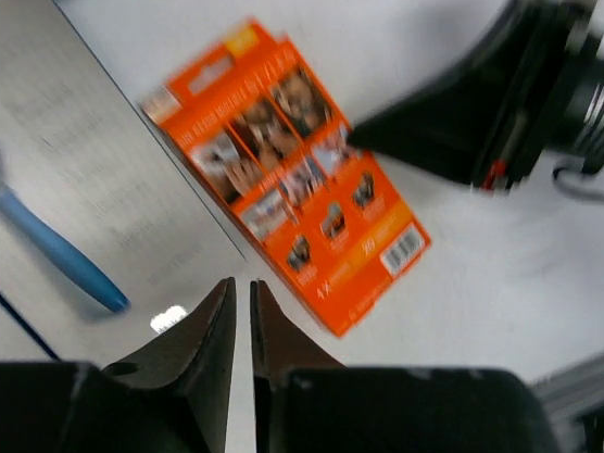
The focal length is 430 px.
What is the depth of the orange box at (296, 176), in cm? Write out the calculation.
Physical size ~ 18.5 cm
Opposite edges: (201, 56), (386, 289)
Apparent size = sqrt((386 - 201)**2 + (289 - 56)**2) = 298 px
Depth = focal length * physical size / apparent size = 430 * 18.5 / 298 = 26.7 cm
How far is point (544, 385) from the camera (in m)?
0.37
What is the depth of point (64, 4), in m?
0.24
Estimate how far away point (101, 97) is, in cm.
22.0
